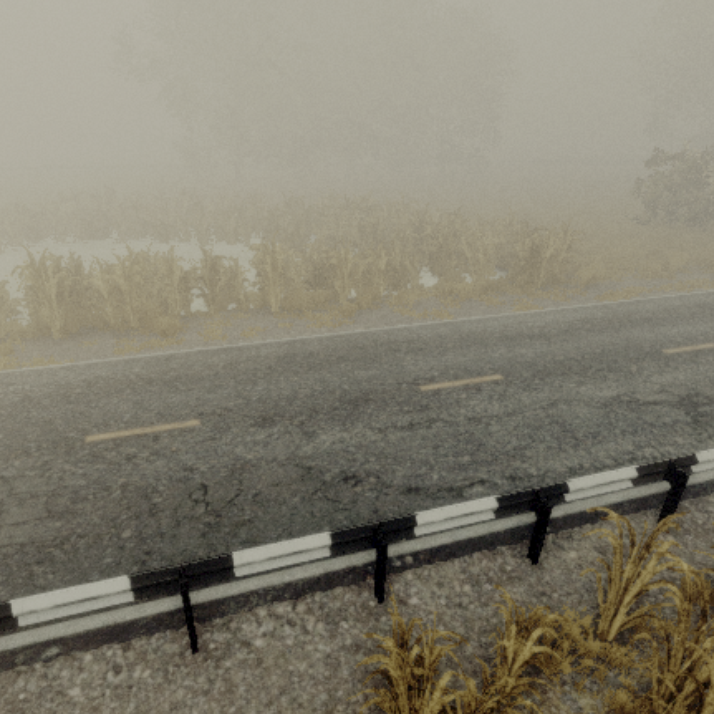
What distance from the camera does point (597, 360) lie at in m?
11.5

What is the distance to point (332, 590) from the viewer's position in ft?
18.8

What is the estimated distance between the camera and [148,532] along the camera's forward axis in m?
6.22

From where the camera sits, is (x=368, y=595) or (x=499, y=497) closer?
(x=368, y=595)

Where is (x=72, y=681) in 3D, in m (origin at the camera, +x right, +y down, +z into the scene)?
(-2.71, 3.09, 4.57)

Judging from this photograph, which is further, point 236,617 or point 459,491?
point 459,491

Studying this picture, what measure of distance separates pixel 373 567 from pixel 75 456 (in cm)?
480

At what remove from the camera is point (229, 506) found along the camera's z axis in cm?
674

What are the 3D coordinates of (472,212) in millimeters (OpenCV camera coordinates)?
(6134, -7521, 30005)

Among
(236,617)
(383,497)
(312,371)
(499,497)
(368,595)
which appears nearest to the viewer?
(236,617)

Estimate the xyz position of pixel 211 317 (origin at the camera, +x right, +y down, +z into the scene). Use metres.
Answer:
(-4.00, -1.01, 14.44)

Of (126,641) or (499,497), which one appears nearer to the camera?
(126,641)

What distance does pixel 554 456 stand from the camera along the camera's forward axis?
8.14 m

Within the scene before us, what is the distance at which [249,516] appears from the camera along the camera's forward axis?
21.6 ft

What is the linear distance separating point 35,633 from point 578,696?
533cm

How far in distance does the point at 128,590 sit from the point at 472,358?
27.7 ft

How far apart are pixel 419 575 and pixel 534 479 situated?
252 centimetres

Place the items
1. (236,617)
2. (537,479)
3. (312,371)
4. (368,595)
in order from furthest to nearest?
(312,371) → (537,479) → (368,595) → (236,617)

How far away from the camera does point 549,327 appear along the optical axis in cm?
1352

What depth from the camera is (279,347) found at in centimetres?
1205

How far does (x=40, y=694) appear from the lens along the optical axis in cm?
444
